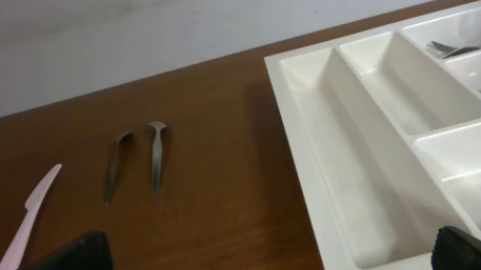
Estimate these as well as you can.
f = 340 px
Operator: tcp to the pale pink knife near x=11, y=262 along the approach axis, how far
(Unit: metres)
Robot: 0.165 metres
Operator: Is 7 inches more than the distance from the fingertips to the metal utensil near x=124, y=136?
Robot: No
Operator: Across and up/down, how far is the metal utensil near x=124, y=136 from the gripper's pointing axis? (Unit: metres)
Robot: Left: 0.205 metres / down: 0.145 metres
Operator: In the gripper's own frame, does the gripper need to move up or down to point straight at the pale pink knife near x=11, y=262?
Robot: Down
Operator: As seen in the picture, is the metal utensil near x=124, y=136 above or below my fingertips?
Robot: Above
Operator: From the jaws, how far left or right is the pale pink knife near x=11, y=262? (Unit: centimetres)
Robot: Left: 25.6 centimetres
